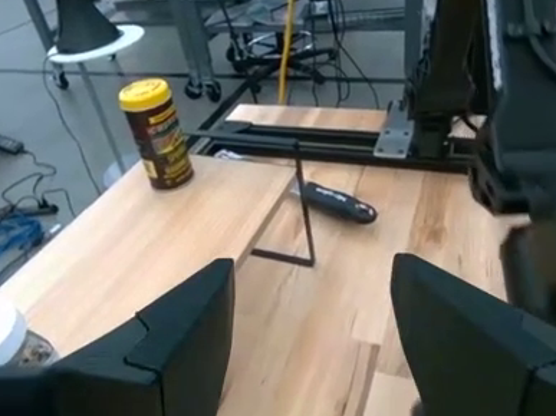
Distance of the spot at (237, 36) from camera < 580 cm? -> yes
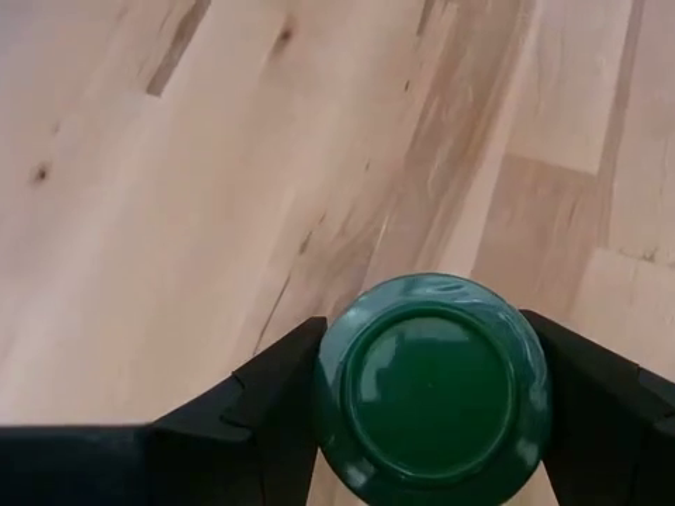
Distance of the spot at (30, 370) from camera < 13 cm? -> no
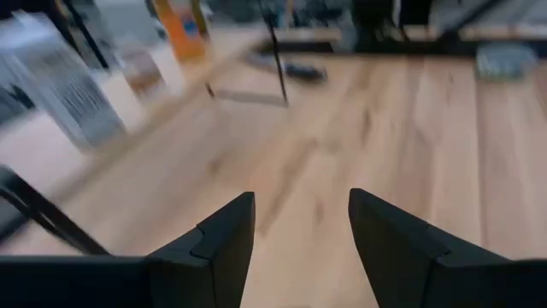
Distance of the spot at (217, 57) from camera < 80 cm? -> yes
